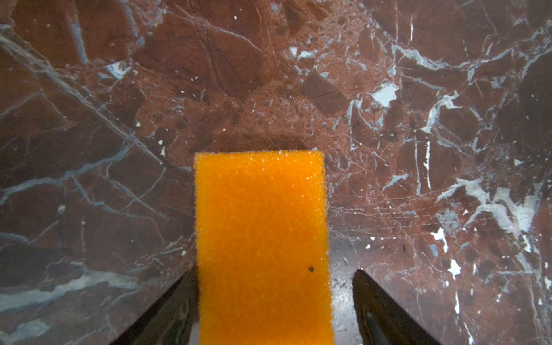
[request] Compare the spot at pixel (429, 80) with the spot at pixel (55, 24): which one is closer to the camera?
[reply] The spot at pixel (55, 24).
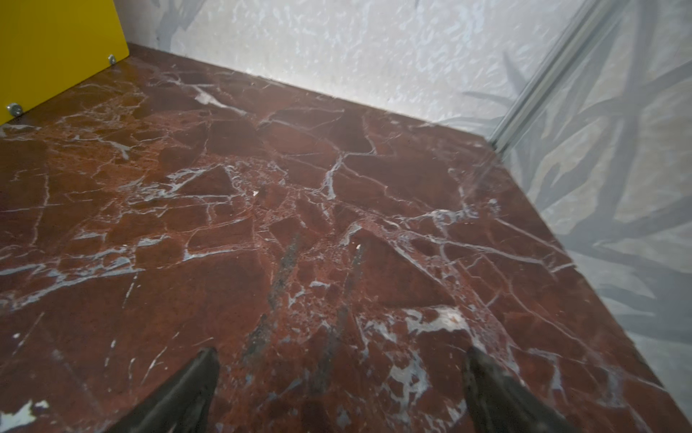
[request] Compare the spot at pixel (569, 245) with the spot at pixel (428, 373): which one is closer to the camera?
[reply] The spot at pixel (428, 373).
